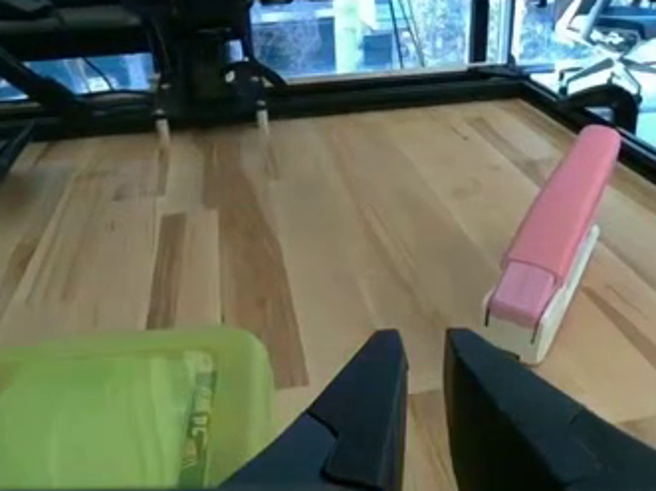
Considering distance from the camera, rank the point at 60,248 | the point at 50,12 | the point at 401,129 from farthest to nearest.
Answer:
1. the point at 50,12
2. the point at 401,129
3. the point at 60,248

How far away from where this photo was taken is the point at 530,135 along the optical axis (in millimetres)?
658

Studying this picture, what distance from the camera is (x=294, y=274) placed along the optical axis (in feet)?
1.427

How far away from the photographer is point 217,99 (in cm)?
71.1

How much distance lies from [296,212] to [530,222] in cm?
21.6

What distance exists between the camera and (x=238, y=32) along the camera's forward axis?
687 mm

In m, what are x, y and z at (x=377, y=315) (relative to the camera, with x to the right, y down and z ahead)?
(0.031, 0.042, 0.387)

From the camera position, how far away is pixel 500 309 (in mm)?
326

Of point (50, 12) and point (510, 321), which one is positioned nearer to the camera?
point (510, 321)

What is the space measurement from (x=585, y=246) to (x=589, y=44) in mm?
3296

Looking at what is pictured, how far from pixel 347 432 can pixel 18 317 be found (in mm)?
389

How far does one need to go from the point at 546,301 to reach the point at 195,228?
28.3 centimetres

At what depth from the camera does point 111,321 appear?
39.7cm

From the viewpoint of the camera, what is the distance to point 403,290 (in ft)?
1.346

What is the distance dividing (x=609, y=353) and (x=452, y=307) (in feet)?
0.306

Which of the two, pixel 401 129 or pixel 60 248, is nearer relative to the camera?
pixel 60 248

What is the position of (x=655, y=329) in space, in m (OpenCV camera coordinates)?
(0.190, 0.049, 0.359)

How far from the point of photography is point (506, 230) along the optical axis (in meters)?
0.474

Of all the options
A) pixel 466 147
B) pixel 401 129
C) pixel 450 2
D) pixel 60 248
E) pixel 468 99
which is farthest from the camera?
pixel 450 2

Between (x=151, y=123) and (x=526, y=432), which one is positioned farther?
(x=151, y=123)

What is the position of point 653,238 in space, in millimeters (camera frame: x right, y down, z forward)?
(237, -5, 453)

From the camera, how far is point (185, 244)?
48.1 centimetres

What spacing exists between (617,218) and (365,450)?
1.548 feet
